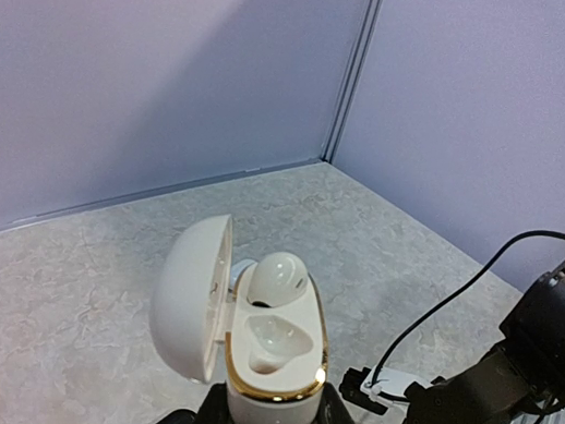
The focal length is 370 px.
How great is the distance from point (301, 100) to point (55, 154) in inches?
22.82

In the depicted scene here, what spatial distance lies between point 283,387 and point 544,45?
0.859 metres

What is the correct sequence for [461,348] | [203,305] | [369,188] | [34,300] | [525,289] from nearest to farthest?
[203,305] → [34,300] → [461,348] → [525,289] → [369,188]

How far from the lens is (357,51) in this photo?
91.2 cm

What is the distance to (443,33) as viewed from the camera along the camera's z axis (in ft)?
2.476

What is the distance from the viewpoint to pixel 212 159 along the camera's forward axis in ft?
2.558

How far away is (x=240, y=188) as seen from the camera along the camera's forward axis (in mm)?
777

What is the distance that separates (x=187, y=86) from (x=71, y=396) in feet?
1.761

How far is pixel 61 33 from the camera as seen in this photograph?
1.409 ft

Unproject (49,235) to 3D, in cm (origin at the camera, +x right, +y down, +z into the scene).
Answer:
(-36.6, 3.9, 50.6)

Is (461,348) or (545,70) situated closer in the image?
(461,348)

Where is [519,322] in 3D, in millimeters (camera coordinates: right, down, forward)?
(169, 78, 220)

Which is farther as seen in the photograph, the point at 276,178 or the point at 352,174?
the point at 352,174

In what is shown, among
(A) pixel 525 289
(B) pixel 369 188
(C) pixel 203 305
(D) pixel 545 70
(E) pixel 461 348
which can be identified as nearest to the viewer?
(C) pixel 203 305

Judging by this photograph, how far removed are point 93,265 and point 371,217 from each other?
577 millimetres

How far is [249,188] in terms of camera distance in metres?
0.785

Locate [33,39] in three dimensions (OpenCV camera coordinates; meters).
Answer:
(-0.351, -0.244, 0.404)

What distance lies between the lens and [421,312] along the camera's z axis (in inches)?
22.70

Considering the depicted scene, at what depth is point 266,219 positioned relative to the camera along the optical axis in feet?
2.295

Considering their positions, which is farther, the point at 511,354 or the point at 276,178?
the point at 276,178

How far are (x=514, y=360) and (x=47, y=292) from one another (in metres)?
0.516

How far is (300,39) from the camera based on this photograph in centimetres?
76.8

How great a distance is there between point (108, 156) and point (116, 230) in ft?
0.449
